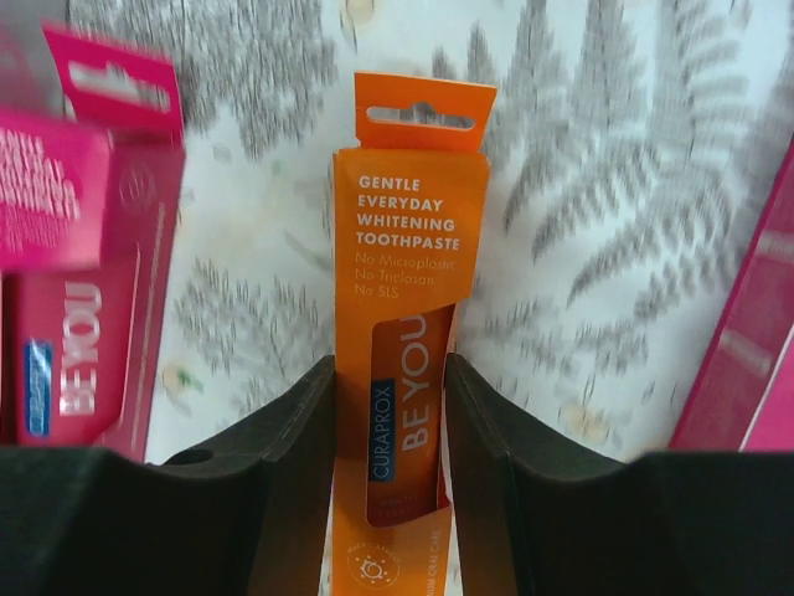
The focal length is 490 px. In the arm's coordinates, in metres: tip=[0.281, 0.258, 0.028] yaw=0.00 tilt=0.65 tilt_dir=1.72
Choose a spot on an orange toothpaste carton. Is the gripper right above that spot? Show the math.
Orange toothpaste carton: pixel (410, 189)
Going straight down, the gripper lands at: (392, 366)
Offset right in the image ≈ 0.007 m
Offset up in the image ≈ 0.052 m
Image right, in the arm's axes = (cos(yaw), sin(yaw)) = (cos(0.00), sin(0.00)) = (1.000, 0.000)
Image up, in the arm's axes = (-sin(yaw), cos(yaw)) = (0.000, 1.000)
Move = offset right × image right + offset up × image up = 0.007 × (1.000, 0.000) + 0.052 × (0.000, 1.000) = (0.007, 0.052) m
New position = tip + move = (0.281, 0.258) + (0.007, 0.052) = (0.288, 0.310) m
Distance to move = √(0.007² + 0.052²) = 0.052 m
Lined up (within 0.02 m)? 0.052 ≥ 0.02, so no
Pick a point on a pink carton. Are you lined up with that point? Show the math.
Pink carton: pixel (89, 185)
Going straight down, the gripper lands at: (392, 366)
Offset right in the image ≈ -0.076 m
Offset up in the image ≈ 0.054 m
Image right, in the arm's axes = (cos(yaw), sin(yaw)) = (cos(0.00), sin(0.00)) = (1.000, 0.000)
Image up, in the arm's axes = (-sin(yaw), cos(yaw)) = (0.000, 1.000)
Move = offset right × image right + offset up × image up = -0.076 × (1.000, 0.000) + 0.054 × (0.000, 1.000) = (-0.076, 0.054) m
New position = tip + move = (0.281, 0.258) + (-0.076, 0.054) = (0.205, 0.312) m
Distance to move = √((-0.076)² + 0.054²) = 0.093 m
Lined up (within 0.02 m)? 0.093 ≥ 0.02, so no
